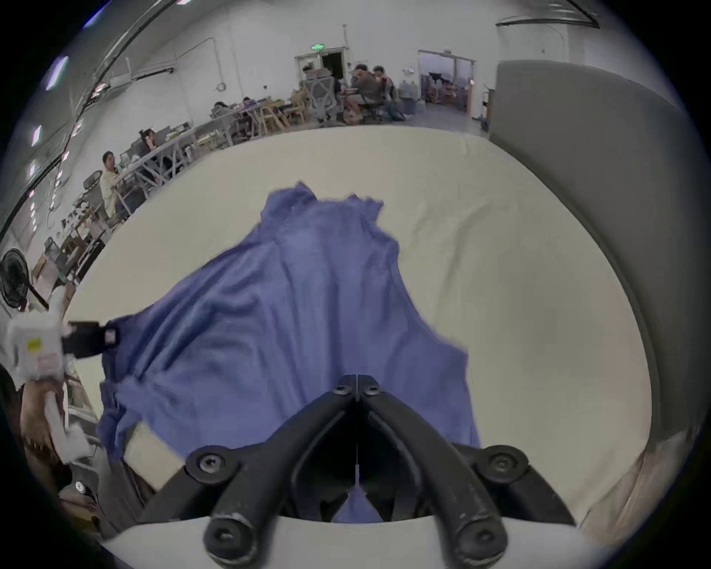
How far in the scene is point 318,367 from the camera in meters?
0.204

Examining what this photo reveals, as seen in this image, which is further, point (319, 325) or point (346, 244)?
point (346, 244)

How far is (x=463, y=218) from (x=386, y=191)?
0.176 metres

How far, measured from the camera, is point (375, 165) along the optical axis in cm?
53.8

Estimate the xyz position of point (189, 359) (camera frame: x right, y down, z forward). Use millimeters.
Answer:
(-224, 101, 214)

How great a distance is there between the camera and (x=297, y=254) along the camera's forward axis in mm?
315

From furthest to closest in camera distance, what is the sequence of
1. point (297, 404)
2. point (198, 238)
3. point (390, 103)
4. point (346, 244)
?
point (390, 103)
point (198, 238)
point (346, 244)
point (297, 404)

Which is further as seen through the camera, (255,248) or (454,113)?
(454,113)

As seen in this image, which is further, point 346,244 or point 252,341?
point 346,244

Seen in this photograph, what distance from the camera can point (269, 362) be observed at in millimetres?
214

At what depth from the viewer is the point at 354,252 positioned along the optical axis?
1.015 ft

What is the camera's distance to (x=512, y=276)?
0.266 m

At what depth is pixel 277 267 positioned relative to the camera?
0.991 feet

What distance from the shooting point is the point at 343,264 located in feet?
0.974

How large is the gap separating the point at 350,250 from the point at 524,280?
0.280 m

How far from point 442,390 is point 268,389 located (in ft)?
0.591

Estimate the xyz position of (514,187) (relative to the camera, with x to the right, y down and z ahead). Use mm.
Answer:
(467, -284, 459)

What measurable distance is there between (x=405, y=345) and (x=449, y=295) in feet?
0.312

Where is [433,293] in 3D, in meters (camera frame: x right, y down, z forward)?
(0.100, 0.012, 0.260)

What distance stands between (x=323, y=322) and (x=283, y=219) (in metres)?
0.245

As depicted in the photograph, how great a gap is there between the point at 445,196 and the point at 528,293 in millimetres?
273

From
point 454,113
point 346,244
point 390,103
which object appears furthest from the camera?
point 454,113

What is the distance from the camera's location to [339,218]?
14.32 inches
